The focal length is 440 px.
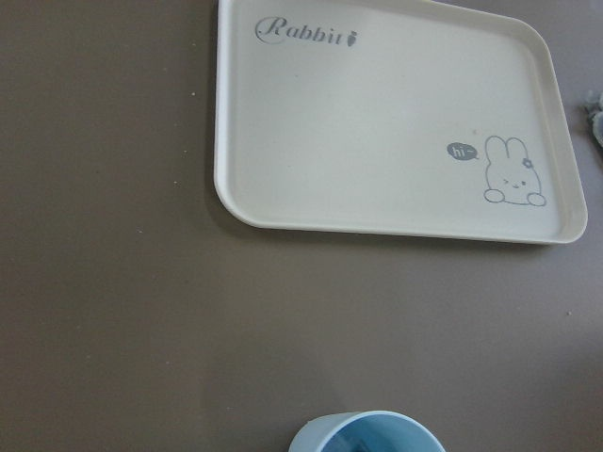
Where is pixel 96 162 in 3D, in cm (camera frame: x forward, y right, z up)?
(29.0, -13.6, 4.4)

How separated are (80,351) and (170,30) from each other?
0.238 m

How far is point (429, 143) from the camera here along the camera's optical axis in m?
0.359

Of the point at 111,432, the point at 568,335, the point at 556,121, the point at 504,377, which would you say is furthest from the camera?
the point at 556,121

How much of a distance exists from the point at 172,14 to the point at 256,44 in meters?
0.067

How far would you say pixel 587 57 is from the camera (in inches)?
17.33

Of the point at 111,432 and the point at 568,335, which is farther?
the point at 568,335

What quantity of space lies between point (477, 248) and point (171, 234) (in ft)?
0.752

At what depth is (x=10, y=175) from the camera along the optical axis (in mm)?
275

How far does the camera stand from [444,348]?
310 mm

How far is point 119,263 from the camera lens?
10.82 inches

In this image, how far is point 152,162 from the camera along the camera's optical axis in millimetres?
299

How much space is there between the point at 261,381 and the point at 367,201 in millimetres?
149

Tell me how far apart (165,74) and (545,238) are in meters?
0.325

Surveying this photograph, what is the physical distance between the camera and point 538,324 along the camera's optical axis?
0.334 meters

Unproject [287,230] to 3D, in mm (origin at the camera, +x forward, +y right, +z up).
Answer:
(308, -10, -1)

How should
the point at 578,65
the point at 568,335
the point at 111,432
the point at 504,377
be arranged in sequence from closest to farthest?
the point at 111,432
the point at 504,377
the point at 568,335
the point at 578,65

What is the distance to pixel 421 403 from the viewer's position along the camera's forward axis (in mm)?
295

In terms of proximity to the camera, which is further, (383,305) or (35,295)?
(383,305)

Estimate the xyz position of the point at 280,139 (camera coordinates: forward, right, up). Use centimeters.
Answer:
(32.7, -1.6, 6.6)

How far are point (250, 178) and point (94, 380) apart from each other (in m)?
0.160

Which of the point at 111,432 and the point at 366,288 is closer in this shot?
the point at 111,432

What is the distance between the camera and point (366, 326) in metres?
0.302
